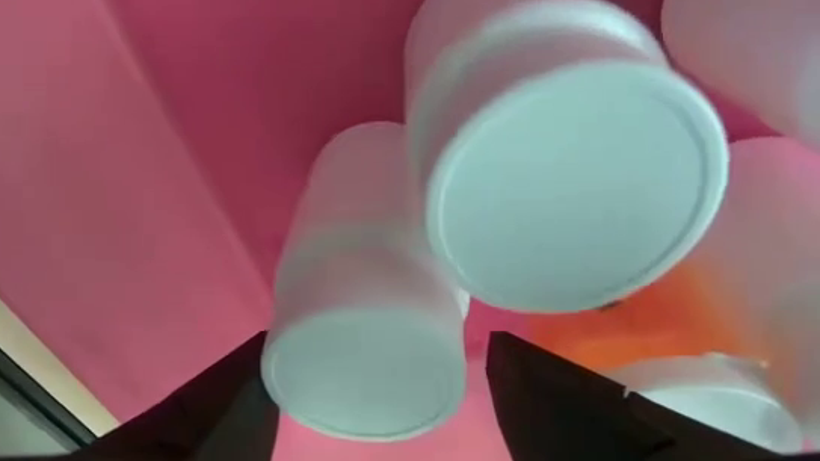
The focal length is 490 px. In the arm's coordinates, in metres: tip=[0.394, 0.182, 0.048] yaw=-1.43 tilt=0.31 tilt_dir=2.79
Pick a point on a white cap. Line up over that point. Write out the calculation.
White cap: pixel (710, 387)
Where the gripper would land: (391, 347)
Gap right in the picture ≈ 0.056 m
Gap up in the picture ≈ 0.012 m, after correcting for the viewing angle (in raw pixels, the point is below the landing spot)
Picture right, in the arm's axes = (cos(yaw), sin(yaw)) = (cos(-1.43), sin(-1.43)) = (0.140, -0.990)
Picture up, in the arm's axes = (-sin(yaw), cos(yaw)) = (0.990, 0.140)
Move = gap right · picture right + gap up · picture up = 0.056 · (0.140, -0.990) + 0.012 · (0.990, 0.140) = (0.020, -0.054) m
Target = tip + move = (0.394, 0.182) + (0.020, -0.054) = (0.414, 0.128) m
Length of the move = √(0.020² + (-0.054)²) = 0.058 m
Lined up before moving (within 0.02 m)? 0.058 ≥ 0.02, so no
